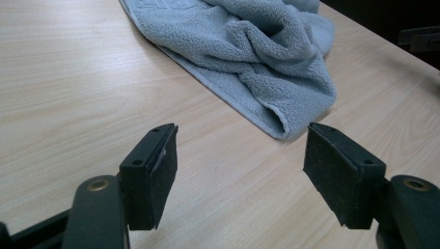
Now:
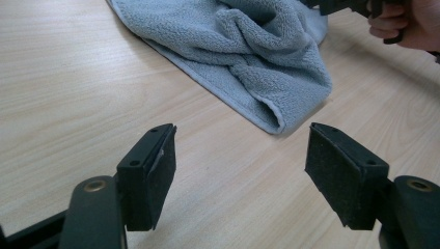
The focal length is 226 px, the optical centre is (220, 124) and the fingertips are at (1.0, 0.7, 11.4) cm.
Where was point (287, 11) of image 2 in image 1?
[295, 24]
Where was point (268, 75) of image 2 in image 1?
[275, 83]
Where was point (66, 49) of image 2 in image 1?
[87, 53]
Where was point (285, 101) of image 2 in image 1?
[291, 108]
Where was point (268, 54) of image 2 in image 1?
[275, 63]
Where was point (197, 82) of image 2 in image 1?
[207, 88]
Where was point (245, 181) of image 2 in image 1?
[251, 181]
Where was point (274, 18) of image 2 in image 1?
[282, 30]
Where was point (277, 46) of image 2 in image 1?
[284, 56]
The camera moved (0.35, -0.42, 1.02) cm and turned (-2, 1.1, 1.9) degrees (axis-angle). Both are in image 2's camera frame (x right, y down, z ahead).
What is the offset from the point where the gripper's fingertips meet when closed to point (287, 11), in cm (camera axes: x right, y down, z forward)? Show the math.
Same point in image 1: (295, 24)
Lens distortion: small
Corrected for the turn = (295, 24) rotated by (2, -1.1, -1.9) degrees = (288, 13)
Shift in y = 13 - 11 = 2 px, too small to triangulate
Depth by eye ≈ 22.4 cm
Right of the camera ≈ 6.8 cm
Down from the camera ≈ -11.3 cm
Offset = (right, down, depth) - fingertips = (6.8, -11.3, 22.4) - (1.0, 0.7, 11.4) = (5.8, -12.0, 11.0) cm
Would the fingertips close on that exact spot? no
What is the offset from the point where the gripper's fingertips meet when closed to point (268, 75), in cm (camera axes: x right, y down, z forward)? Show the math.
Same point in image 1: (275, 83)
Lens distortion: small
Corrected for the turn = (275, 83) rotated by (2, -1.1, -1.9) degrees = (269, 73)
Shift in y = 73 - 75 = -2 px, too small to triangulate
Depth by eye ≈ 22.0 cm
Right of the camera = (x - centre x) × depth / focal length = (268 - 220) × 22.0 / 226 = 4.7 cm
Down from the camera = (y - centre y) × depth / focal length = (75 - 124) × 22.0 / 226 = -4.8 cm
Offset = (right, down, depth) - fingertips = (4.7, -4.8, 22.0) - (1.0, 0.7, 11.4) = (3.7, -5.5, 10.6) cm
Would the fingertips close on that exact spot? no
